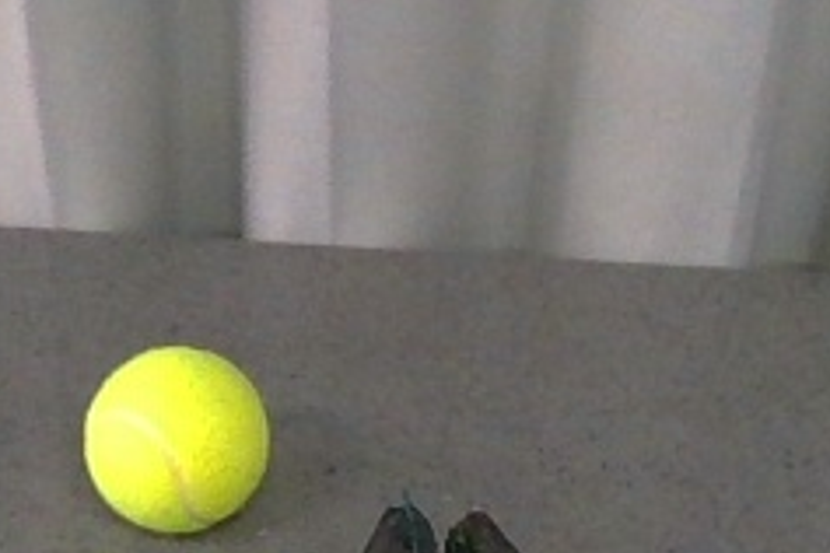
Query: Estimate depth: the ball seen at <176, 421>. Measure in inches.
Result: 19.6
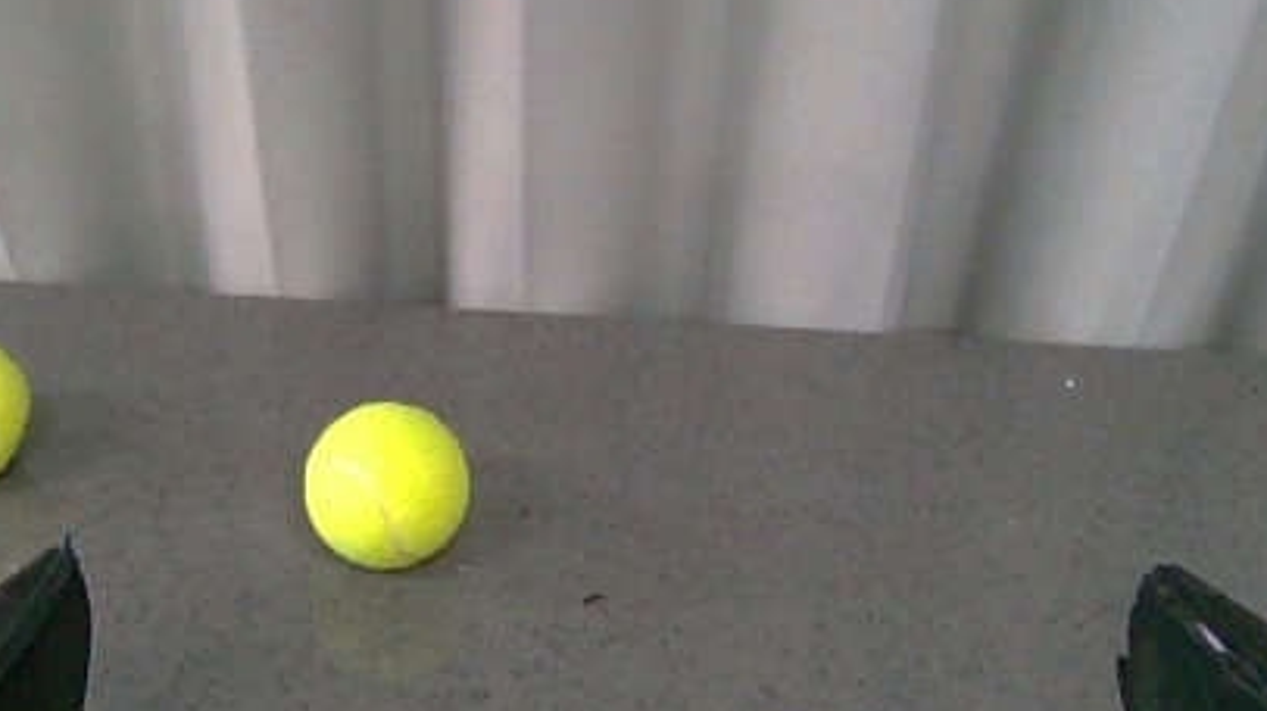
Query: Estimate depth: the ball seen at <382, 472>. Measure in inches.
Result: 19.5
